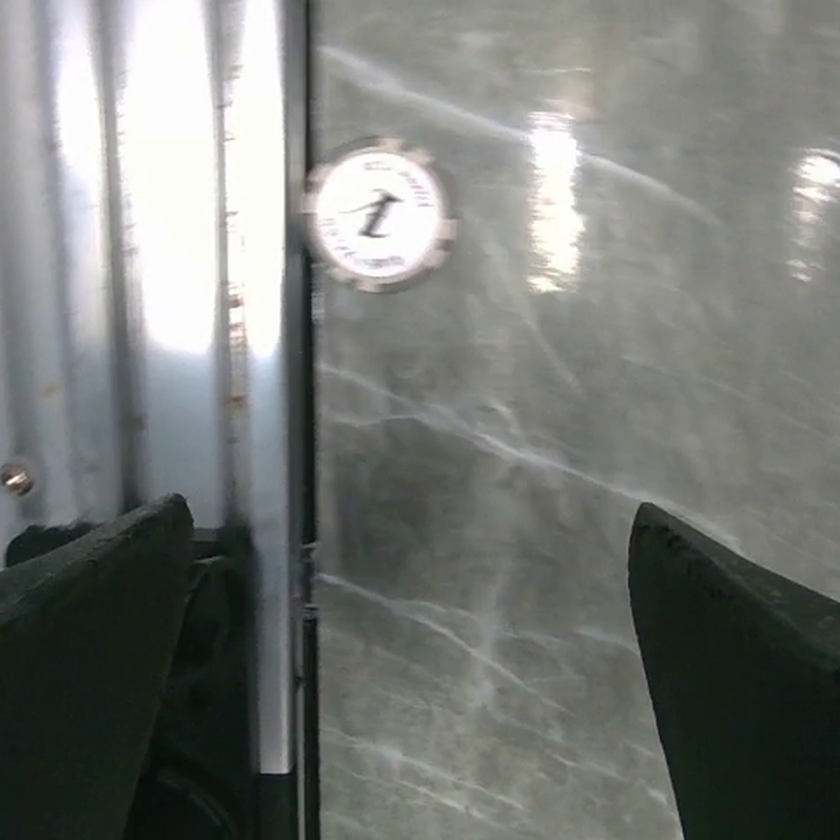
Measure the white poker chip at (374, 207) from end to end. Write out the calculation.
Real size ≈ 3.9 cm
Opposite edges: (353, 144), (401, 288)
Apparent size = √((401 − 353)² + (288 − 144)²) = 152 px
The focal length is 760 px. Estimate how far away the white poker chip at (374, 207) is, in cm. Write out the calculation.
Distance = focal length × real size / apparent size = 760 × 3.9 / 152 = 19.5 cm
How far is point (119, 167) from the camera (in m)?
0.20
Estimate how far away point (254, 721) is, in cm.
23.1
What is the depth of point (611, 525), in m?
0.22
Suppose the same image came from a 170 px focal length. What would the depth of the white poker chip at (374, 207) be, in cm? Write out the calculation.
Distance = focal length × real size / apparent size = 170 × 3.9 / 152 = 4.4 cm
